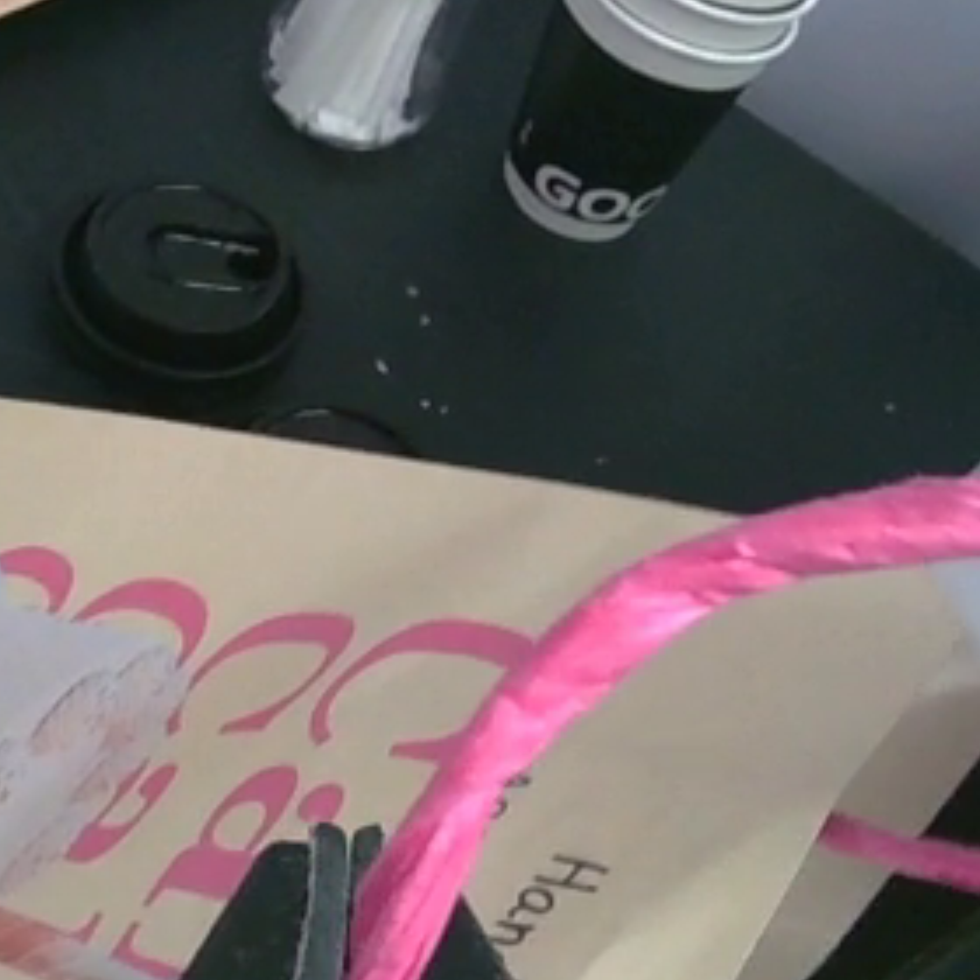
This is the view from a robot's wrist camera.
Q1. Am I right that the black lid near <176, 281> is wider than 15 centimetres? True or false?
A1. false

Q2. depth from camera for the black lid near <176, 281>
(in cm) Number only.
A2. 45.6

